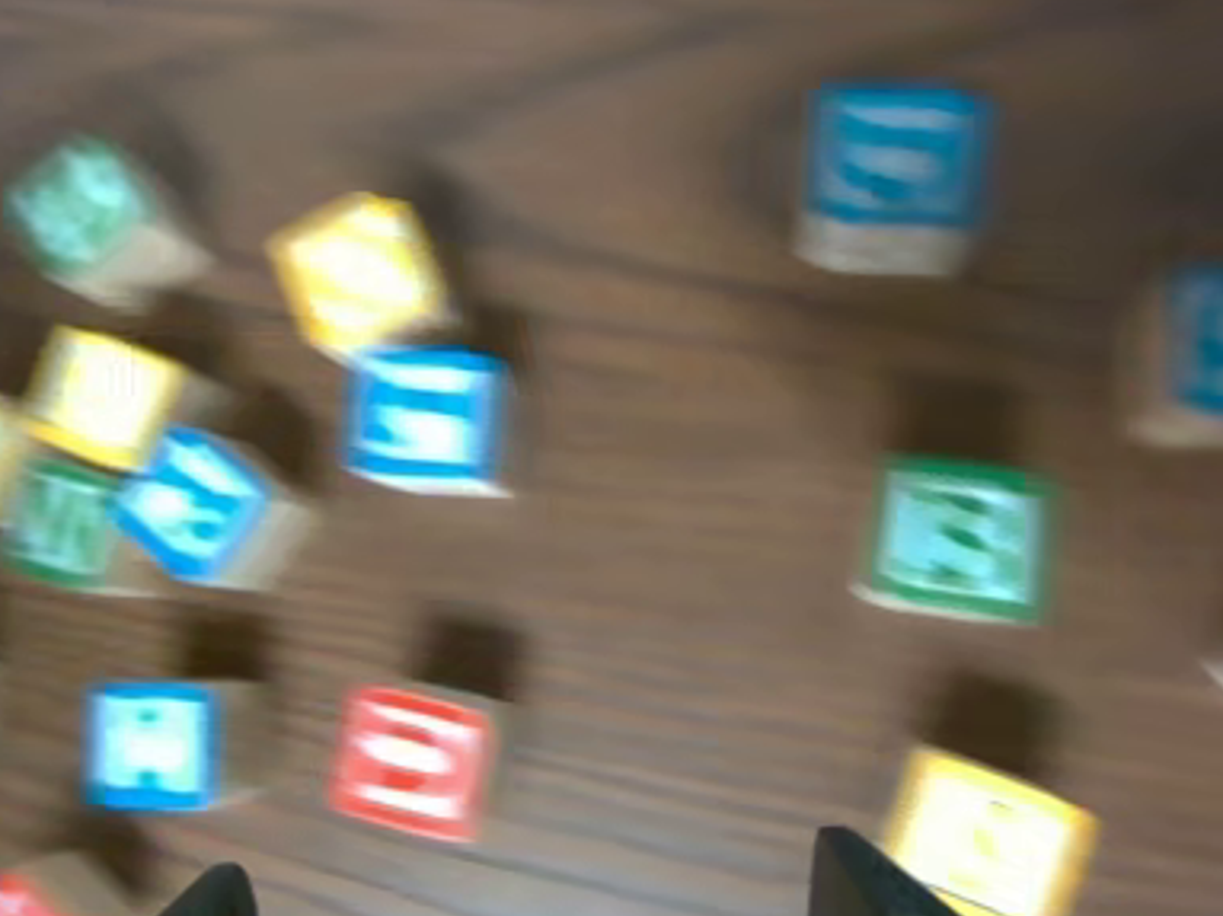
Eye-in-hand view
Judging by the image, how wide do you think the red-faced block near 419,754 is in millimetres?
35
How far into the scene is the red-faced block near 419,754, counting from the camera in millimetres?
237
